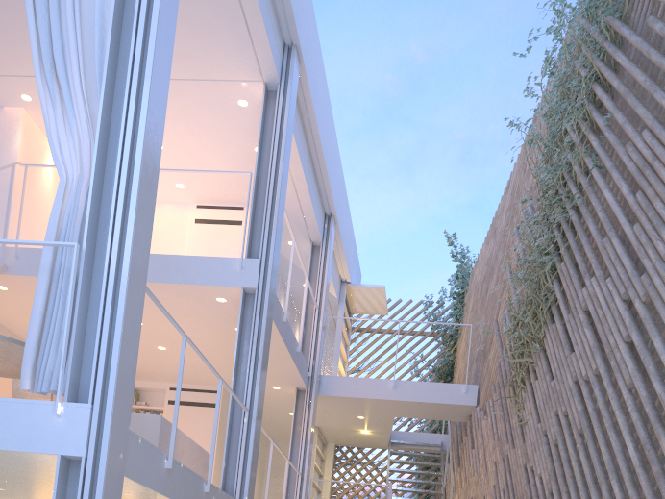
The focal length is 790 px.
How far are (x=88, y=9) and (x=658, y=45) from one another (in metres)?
2.01

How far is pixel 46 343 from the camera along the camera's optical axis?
2681 mm

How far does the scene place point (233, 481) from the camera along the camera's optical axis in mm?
4223

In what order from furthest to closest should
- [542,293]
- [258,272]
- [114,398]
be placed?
1. [258,272]
2. [542,293]
3. [114,398]

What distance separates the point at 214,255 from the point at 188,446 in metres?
2.06

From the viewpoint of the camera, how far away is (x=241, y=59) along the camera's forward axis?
4972 mm

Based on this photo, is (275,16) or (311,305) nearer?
(275,16)

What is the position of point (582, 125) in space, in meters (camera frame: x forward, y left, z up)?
(4.07, -1.13, 0.51)

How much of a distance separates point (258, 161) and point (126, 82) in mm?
1982

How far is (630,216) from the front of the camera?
3.24 meters

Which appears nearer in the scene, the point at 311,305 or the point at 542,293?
the point at 542,293

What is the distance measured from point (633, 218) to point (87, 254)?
6.49 ft

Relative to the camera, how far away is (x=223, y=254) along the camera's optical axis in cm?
622

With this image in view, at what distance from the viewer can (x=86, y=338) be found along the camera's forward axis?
2620 mm

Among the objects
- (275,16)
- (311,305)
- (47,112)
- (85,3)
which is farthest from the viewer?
(311,305)

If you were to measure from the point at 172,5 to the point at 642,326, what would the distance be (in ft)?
6.21

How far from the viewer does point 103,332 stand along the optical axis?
2.54 m

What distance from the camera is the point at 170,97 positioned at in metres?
5.34

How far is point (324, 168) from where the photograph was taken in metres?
6.27

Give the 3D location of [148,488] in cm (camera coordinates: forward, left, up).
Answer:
(291, 70, -85)

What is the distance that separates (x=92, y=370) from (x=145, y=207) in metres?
0.57

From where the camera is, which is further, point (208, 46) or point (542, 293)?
point (208, 46)

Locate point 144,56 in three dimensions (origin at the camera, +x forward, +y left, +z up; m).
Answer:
(2.95, 0.60, 0.56)
